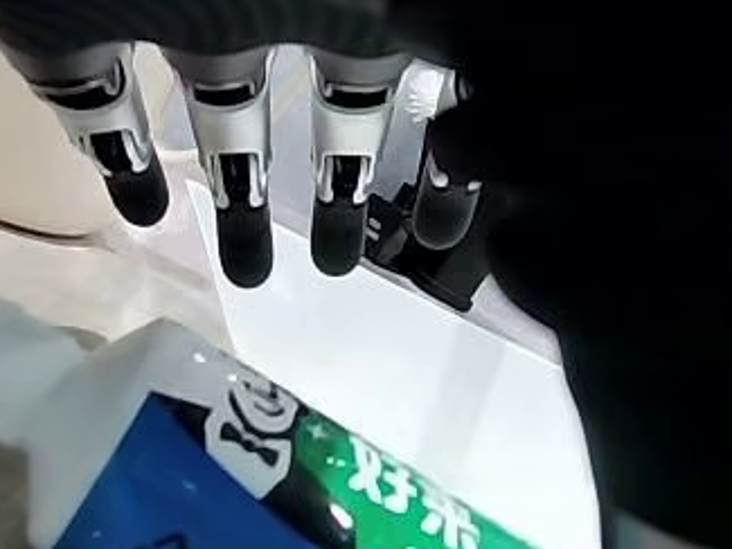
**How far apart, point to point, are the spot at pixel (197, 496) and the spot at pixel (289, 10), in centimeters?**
Approximately 7.2 centimeters.

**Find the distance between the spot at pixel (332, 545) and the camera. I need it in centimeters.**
That's 11.1 centimeters.

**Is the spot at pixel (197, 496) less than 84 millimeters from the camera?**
no

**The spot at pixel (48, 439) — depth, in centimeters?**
10.7 centimeters.

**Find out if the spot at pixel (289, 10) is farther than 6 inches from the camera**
no

